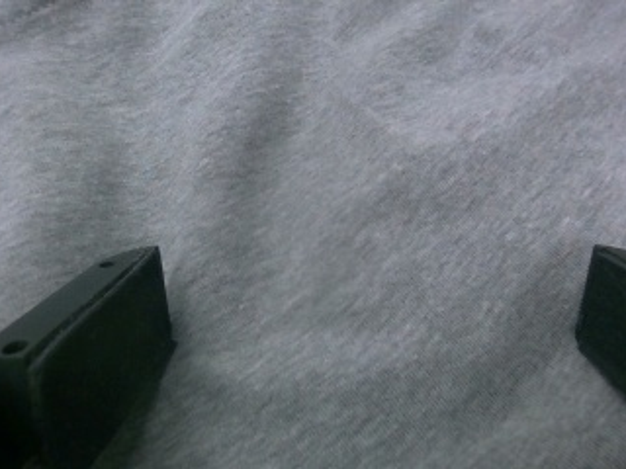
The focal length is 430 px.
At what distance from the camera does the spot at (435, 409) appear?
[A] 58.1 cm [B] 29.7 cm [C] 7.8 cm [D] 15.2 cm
C
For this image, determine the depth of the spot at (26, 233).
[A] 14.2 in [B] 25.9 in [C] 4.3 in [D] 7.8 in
C
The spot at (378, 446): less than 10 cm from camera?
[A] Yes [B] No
A
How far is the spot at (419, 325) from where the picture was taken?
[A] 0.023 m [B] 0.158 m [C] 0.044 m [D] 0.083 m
D
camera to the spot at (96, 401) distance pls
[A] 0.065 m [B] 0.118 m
A
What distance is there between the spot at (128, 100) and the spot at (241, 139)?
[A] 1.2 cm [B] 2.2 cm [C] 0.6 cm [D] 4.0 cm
D
